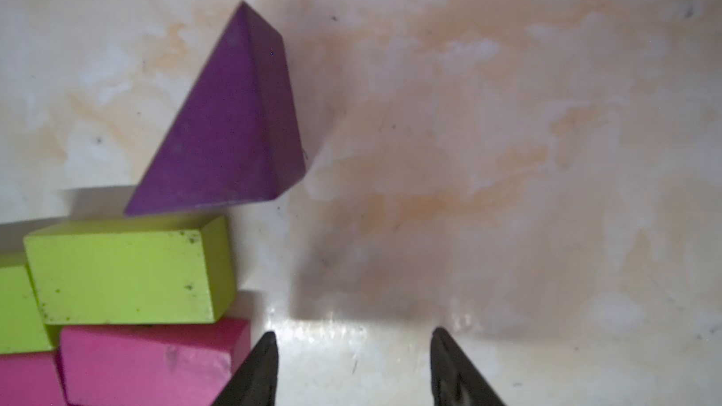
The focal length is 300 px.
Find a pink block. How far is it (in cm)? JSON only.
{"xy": [157, 371], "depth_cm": 10.0}
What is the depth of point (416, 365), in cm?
10.9
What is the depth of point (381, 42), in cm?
9.1
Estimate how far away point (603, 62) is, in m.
0.09
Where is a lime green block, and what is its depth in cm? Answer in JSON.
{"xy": [121, 271], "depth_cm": 9.4}
